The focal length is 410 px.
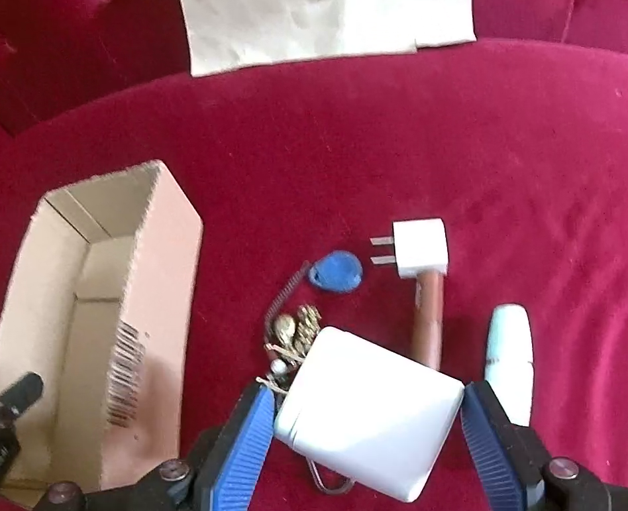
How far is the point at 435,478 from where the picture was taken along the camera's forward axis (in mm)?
188

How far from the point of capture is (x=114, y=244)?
0.299 meters

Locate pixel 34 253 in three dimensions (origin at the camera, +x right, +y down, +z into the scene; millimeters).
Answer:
(-199, -5, 240)

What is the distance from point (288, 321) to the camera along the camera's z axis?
0.808 feet

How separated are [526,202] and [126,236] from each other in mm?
300

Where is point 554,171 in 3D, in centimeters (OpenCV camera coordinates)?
(17.7, -6.6, 26.3)

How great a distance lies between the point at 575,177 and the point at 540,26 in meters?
0.229

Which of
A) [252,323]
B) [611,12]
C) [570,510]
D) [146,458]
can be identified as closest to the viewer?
[570,510]

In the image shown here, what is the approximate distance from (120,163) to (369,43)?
275mm

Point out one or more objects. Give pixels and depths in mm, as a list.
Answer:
- red velvet seat [609, 289]: 214 mm
- cardboard box [159, 289]: 216 mm

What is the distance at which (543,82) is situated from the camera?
1.030 feet

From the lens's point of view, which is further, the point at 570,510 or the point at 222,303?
the point at 222,303

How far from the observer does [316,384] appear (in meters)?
0.122

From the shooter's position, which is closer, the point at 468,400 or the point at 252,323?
the point at 468,400

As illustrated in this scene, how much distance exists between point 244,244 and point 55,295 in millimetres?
151

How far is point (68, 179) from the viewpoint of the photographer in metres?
0.379

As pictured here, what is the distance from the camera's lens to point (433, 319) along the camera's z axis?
21.8 cm

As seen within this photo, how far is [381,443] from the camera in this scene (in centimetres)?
10.9
